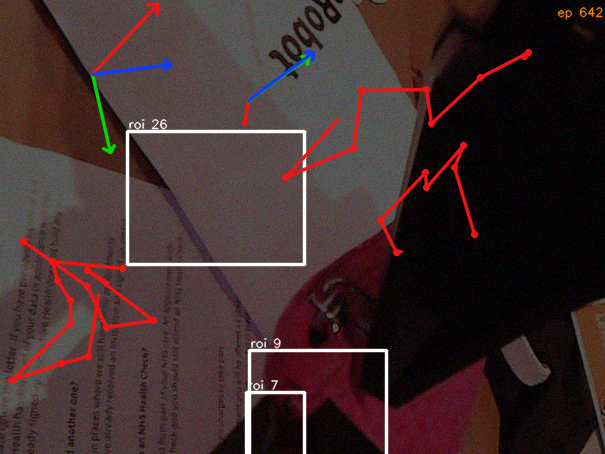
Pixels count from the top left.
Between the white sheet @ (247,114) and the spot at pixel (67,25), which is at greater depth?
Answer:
the white sheet @ (247,114)
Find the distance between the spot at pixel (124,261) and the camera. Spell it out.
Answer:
twenty-five centimetres
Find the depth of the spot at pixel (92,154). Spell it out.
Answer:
twenty-five centimetres
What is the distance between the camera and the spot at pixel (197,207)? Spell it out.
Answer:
twenty-eight centimetres
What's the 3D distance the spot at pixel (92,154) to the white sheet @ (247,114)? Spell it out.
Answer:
nine centimetres
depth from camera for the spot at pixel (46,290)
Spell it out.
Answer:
twenty-two centimetres
